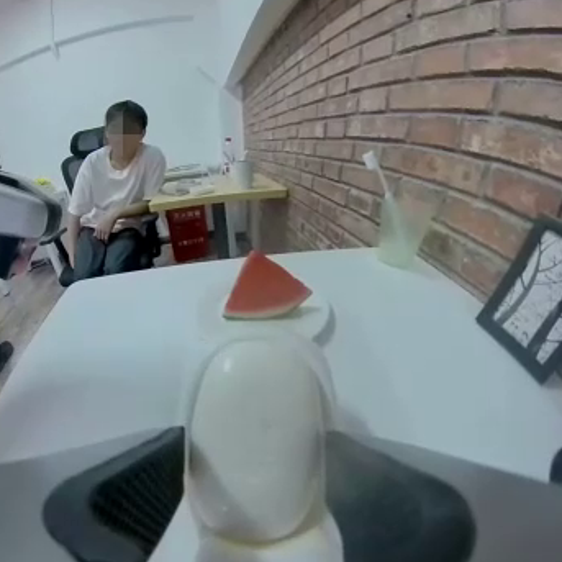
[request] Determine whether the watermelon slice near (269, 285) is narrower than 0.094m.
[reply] yes
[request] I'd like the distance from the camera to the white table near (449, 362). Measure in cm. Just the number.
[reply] 21
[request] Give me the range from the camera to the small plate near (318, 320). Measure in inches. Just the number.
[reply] 10
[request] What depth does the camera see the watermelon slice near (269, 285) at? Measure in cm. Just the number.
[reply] 24
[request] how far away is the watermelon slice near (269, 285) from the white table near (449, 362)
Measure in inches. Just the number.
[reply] 8
